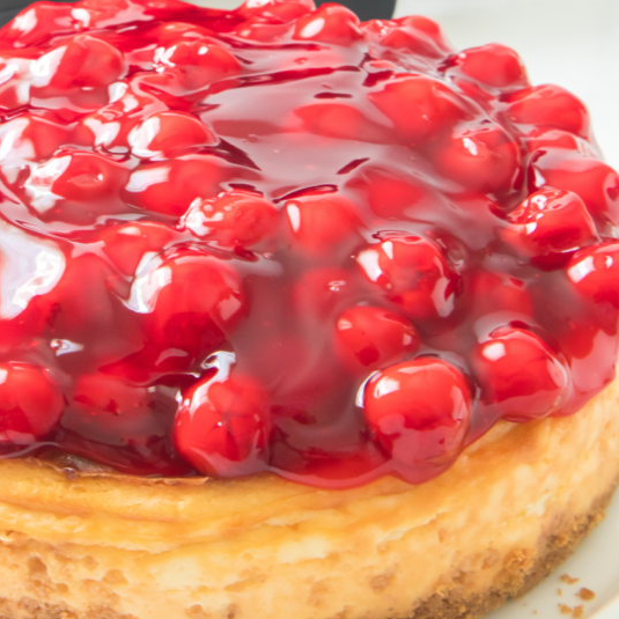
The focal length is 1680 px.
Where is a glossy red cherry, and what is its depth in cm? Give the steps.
Location: (419, 414)
Endpoints: (414, 359), (424, 479)
Apparent size = √((424 − 414)² + (479 − 359)²) = 120 px
Physical size ≈ 2.1 cm
Distance = focal length × physical size ÷ apparent size = 1680 × 2.1 ÷ 120 = 29.4 cm
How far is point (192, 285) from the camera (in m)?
0.301
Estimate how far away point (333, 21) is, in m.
0.386
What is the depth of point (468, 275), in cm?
31.6
